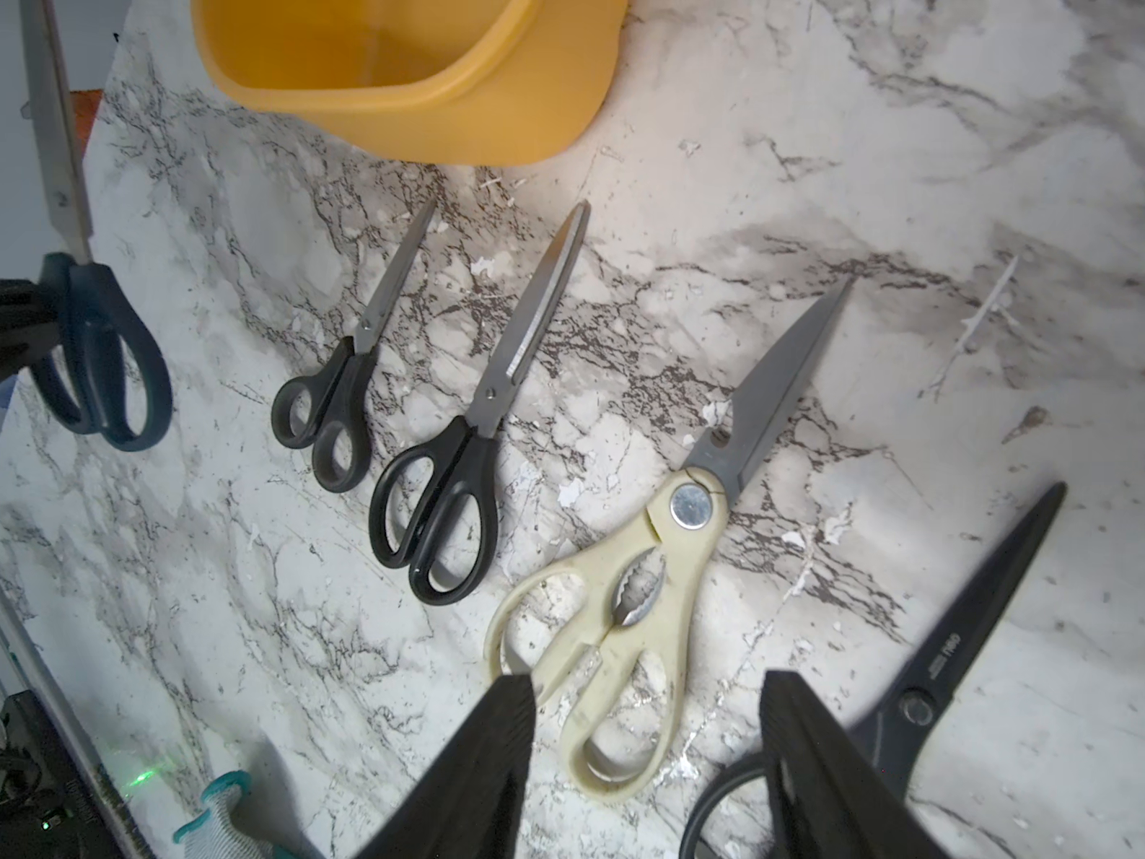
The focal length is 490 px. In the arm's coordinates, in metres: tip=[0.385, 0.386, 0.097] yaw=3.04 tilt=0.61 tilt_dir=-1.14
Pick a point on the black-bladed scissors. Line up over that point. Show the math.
Black-bladed scissors: pixel (892, 732)
Going straight down, the gripper lands at: (710, 597)
Error right in the image ≈ 0.055 m
Error up in the image ≈ -0.032 m
Image right, in the arm's axes = (cos(yaw), sin(yaw)) = (cos(3.04), sin(3.04)) = (-0.995, 0.101)
Image up, in the arm's axes = (-sin(yaw), cos(yaw)) = (-0.101, -0.995)
Move = error right × image right + error up × image up = 0.055 × (-0.995, 0.101) + (-0.032) × (-0.101, -0.995) = (-0.051, 0.037) m
New position = tip + move = (0.385, 0.386) + (-0.051, 0.037) = (0.334, 0.423) m
Distance to move = √((-0.051)² + 0.037²) = 0.063 m
Lined up already (within 0.02 m)? 0.063 ≥ 0.02, so no
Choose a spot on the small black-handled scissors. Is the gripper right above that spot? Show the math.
Small black-handled scissors: pixel (459, 452)
Going straight down, the gripper lands at: (710, 597)
Error right in the image ≈ -0.102 m
Error up in the image ≈ 0.048 m
Image right, in the arm's axes = (cos(yaw), sin(yaw)) = (cos(3.04), sin(3.04)) = (-0.995, 0.101)
Image up, in the arm's axes = (-sin(yaw), cos(yaw)) = (-0.101, -0.995)
Move = error right × image right + error up × image up = -0.102 × (-0.995, 0.101) + 0.048 × (-0.101, -0.995) = (0.097, -0.058) m
New position = tip + move = (0.385, 0.386) + (0.097, -0.058) = (0.482, 0.328) m
Distance to move = √(0.097² + (-0.058)²) = 0.113 m
Lined up (within 0.02 m)? 0.113 ≥ 0.02, so no
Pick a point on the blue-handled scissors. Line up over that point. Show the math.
Blue-handled scissors: pixel (98, 323)
Going straight down, the gripper lands at: (710, 597)
Error right in the image ≈ -0.204 m
Error up in the image ≈ 0.090 m
Image right, in the arm's axes = (cos(yaw), sin(yaw)) = (cos(3.04), sin(3.04)) = (-0.995, 0.101)
Image up, in the arm's axes = (-sin(yaw), cos(yaw)) = (-0.101, -0.995)
Move = error right × image right + error up × image up = -0.204 × (-0.995, 0.101) + 0.090 × (-0.101, -0.995) = (0.194, -0.110) m
New position = tip + move = (0.385, 0.386) + (0.194, -0.110) = (0.579, 0.276) m
Distance to move = √(0.194² + (-0.110)²) = 0.223 m
Lined up already (within 0.02 m)? 0.223 ≥ 0.02, so no
